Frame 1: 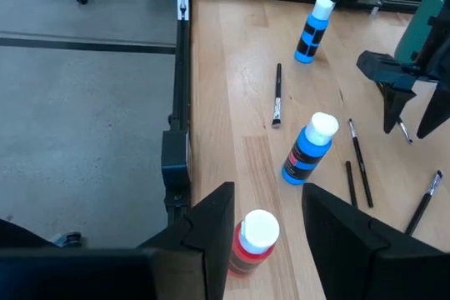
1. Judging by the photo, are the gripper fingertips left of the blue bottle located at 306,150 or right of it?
left
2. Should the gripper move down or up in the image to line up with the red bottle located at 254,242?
down
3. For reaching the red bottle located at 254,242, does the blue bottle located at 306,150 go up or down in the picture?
down
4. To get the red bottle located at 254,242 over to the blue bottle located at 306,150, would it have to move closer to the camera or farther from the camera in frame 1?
farther
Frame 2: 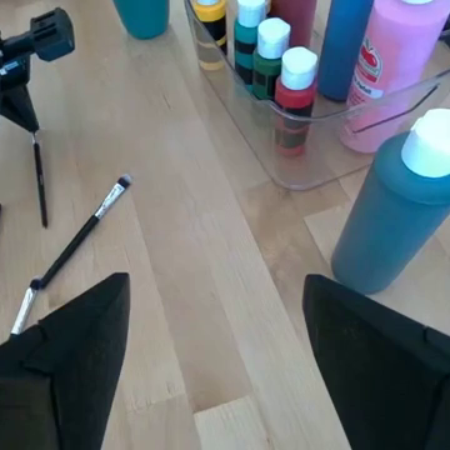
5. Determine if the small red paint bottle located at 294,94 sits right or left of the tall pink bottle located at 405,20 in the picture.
left
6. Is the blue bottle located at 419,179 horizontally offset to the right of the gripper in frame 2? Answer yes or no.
yes
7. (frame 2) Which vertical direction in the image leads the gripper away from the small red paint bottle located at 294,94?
down
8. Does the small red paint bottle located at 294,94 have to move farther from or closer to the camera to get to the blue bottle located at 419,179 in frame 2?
closer
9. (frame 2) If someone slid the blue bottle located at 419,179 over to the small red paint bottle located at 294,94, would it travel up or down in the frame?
up
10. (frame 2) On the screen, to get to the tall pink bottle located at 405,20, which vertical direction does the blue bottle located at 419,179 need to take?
up
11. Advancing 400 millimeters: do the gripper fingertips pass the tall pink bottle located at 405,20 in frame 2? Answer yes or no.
yes
